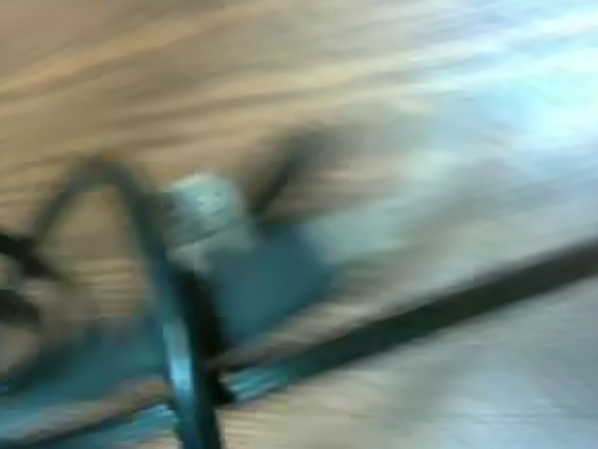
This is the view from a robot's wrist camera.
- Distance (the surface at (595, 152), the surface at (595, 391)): 64mm
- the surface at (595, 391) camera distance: 180mm
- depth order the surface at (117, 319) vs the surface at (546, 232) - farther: The surface at (117, 319)
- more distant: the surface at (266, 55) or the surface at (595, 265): The surface at (266, 55)
